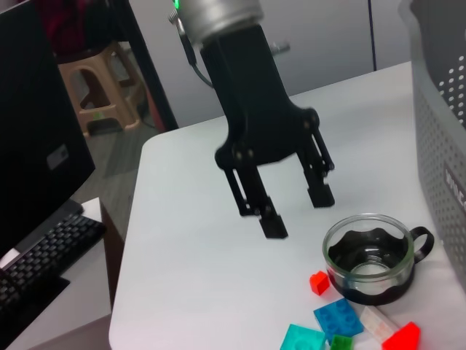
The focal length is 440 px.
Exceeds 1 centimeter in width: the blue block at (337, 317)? yes
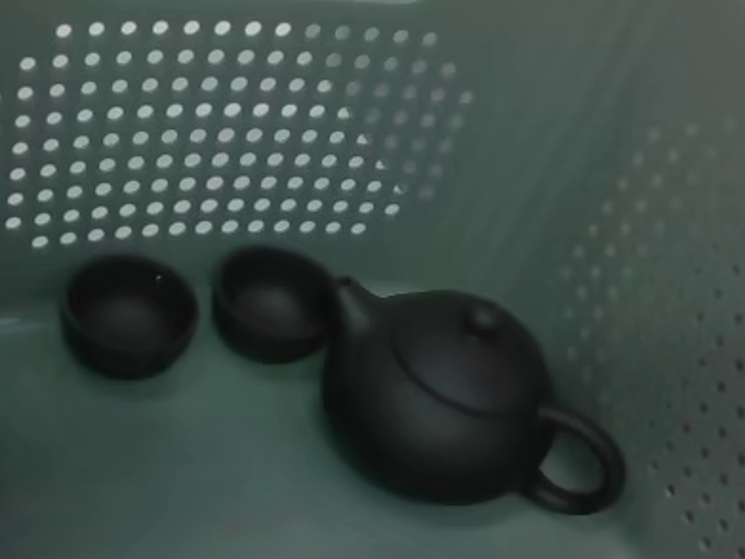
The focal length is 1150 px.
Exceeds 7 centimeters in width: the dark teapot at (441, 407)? yes
